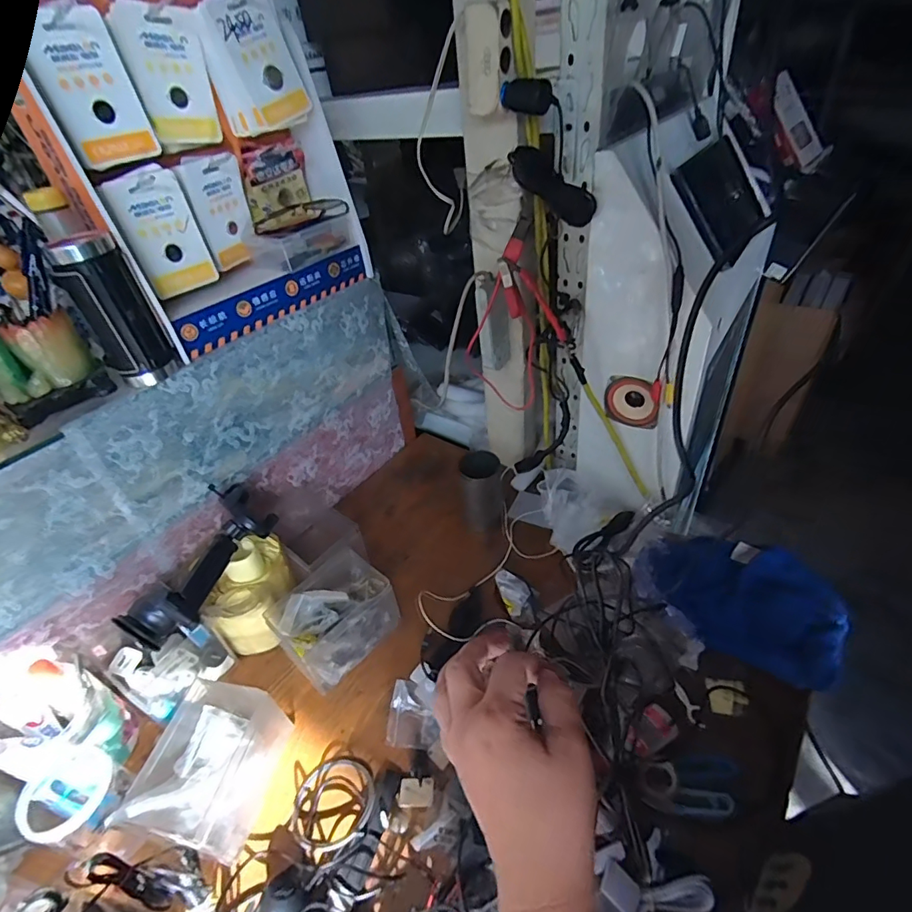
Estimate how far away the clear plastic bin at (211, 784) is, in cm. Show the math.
Edge pixels: (239, 685), (175, 844)
Real size: about 17.9 cm
Size in pixels = sqrt((239 - 175)^2 + (844 - 685)^2) = 171 px
Focal length: about 490 px
Distance = focal length * real size / size in pixels = 490 * 17.9 / 171 = 51.3 cm
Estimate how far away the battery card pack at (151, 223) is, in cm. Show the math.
Edge pixels: (130, 171), (187, 293)
Real size: about 15.8 cm
Size in pixels = sqrt((187 - 130)^2 + (293 - 171)^2) = 135 px
Distance = focal length * real size / size in pixels = 490 * 15.8 / 135 = 57.3 cm
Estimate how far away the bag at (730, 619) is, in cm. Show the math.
Edge pixels: (639, 554), (845, 648)
Real size: about 27.5 cm
Size in pixels = sqrt((845 - 639)^2 + (648 - 554)^2) = 226 px
Distance = focal length * real size / size in pixels = 490 * 27.5 / 226 = 59.6 cm
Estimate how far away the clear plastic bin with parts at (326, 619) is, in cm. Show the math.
Edge pixels: (292, 662), (382, 573)
Real size: about 16.3 cm
Size in pixels = sqrt((382 - 292)^2 + (662 - 573)^2) = 127 px
Distance = focal length * real size / size in pixels = 490 * 16.3 / 127 = 62.9 cm
